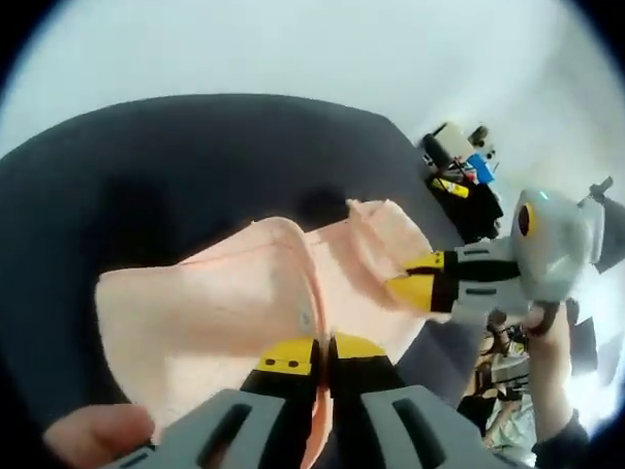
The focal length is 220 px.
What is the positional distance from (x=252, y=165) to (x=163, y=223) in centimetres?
7.9

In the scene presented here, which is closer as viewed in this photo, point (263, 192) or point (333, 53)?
point (263, 192)

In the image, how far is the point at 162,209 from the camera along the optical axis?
10.4 cm

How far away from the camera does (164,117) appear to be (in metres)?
0.14

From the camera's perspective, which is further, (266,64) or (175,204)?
(266,64)

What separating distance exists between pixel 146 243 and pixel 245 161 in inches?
3.64

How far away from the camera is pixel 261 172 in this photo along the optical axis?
0.15 meters

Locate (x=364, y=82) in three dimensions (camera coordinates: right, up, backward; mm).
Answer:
(128, 386, -443)

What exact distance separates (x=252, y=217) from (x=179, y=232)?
1.82 inches

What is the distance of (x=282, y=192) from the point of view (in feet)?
0.51

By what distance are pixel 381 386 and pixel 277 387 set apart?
1.49 inches

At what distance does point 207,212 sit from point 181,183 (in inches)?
1.12

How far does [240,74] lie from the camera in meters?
0.22

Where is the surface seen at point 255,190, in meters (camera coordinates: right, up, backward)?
(-0.038, 0.030, -0.143)

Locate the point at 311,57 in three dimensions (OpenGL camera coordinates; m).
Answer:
(-0.004, 0.355, -0.331)

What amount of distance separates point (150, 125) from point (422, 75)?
705 millimetres

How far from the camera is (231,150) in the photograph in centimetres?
15.2

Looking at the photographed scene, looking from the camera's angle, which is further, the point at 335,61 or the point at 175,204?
the point at 335,61

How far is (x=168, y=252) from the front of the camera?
0.10m

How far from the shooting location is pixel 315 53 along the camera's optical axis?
325 millimetres

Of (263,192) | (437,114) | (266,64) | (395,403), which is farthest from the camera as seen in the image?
(437,114)

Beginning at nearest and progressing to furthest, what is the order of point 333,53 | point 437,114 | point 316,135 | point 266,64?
point 316,135
point 266,64
point 333,53
point 437,114

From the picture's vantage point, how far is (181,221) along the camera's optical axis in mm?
107
